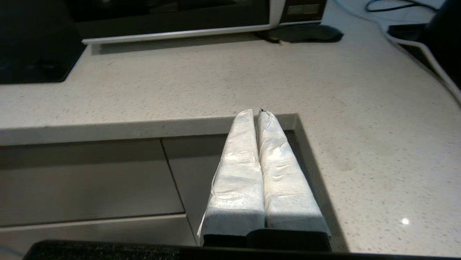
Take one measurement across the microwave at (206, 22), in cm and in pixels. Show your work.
Actual size ≈ 47.6 cm
Edges: (74, 22), (319, 22)
Apparent size = 319 - 74 = 245 px
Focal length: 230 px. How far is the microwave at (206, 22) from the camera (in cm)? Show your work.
Distance from the camera = focal length × actual size / apparent size = 230 × 47.6 / 245 = 44.7 cm
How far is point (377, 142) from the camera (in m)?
0.305
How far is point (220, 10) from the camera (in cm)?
43.8
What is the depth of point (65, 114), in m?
0.344
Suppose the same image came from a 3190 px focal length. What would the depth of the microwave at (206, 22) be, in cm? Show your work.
Distance from the camera = focal length × actual size / apparent size = 3190 × 47.6 / 245 = 619.8 cm
